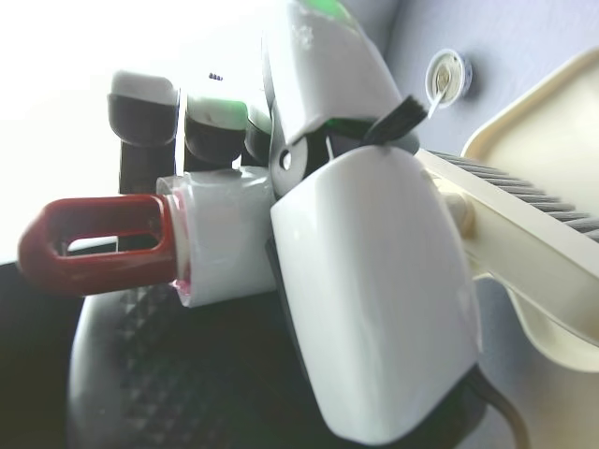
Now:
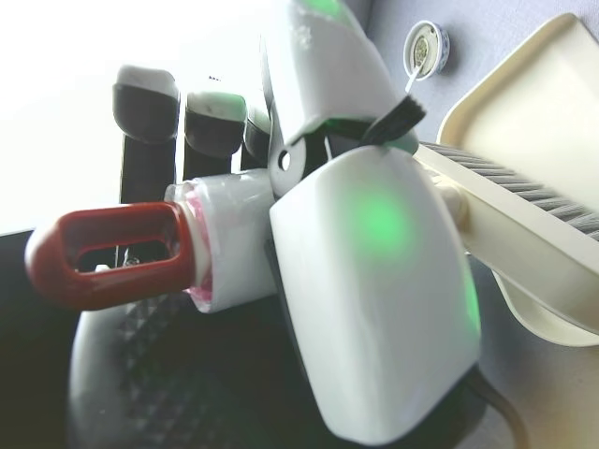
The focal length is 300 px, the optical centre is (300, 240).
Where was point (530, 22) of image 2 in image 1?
[554, 57]
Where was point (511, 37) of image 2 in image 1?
[535, 70]
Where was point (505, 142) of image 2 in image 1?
[527, 170]
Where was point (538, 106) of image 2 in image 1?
[561, 137]
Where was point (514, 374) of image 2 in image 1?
[531, 395]
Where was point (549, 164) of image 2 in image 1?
[571, 194]
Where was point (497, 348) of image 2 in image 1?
[514, 368]
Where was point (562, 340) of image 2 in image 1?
[581, 365]
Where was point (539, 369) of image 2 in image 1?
[557, 392]
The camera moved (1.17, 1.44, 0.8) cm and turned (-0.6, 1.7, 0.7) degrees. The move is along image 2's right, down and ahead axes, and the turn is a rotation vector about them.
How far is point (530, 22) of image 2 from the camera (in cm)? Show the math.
Same point in image 1: (554, 57)
Lens distortion: too large to triangulate
Depth by eye ≈ 16.9 cm
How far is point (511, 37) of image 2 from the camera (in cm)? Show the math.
Same point in image 1: (535, 70)
Lens distortion: too large to triangulate
Depth by eye ≈ 18.1 cm
